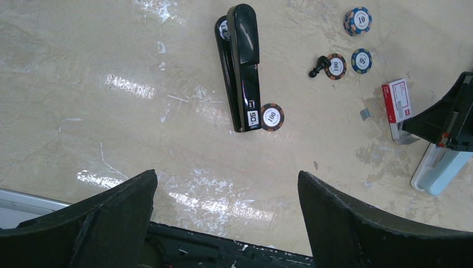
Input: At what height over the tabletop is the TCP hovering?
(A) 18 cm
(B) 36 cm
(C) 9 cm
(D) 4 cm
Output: (A) 18 cm
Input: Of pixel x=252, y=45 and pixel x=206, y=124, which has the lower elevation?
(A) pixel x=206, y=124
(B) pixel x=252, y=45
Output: (A) pixel x=206, y=124
